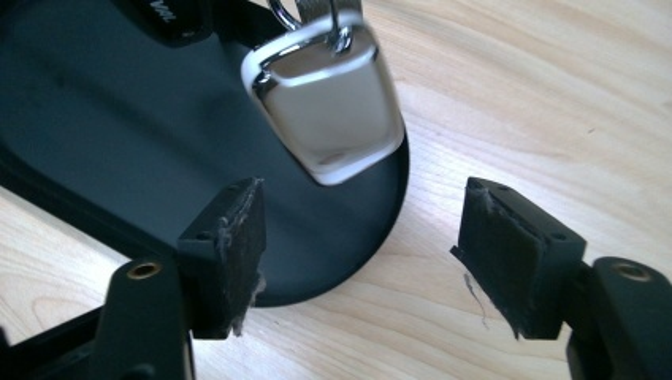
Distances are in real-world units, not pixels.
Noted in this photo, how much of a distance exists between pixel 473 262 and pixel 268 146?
14.7cm

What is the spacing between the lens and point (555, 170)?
0.683ft

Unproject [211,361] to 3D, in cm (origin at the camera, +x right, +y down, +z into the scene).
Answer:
(-6.8, 9.5, 18.8)

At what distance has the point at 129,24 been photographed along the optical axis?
9.02 inches

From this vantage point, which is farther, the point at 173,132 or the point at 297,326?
the point at 173,132

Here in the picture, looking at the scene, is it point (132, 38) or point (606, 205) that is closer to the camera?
point (606, 205)

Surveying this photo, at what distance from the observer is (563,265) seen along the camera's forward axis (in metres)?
0.070

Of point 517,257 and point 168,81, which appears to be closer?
point 517,257

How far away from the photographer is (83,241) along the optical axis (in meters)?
0.203

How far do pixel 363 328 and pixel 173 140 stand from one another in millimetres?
160

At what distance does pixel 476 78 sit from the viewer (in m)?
0.222

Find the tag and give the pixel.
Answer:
[330,102]

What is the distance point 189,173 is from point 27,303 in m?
0.116

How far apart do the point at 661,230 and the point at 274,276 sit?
0.226 m

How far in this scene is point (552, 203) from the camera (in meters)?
0.204

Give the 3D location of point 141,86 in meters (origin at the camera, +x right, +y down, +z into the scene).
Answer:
(-0.125, -0.067, 0.221)

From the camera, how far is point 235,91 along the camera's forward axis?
0.220m

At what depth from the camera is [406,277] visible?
0.196 meters
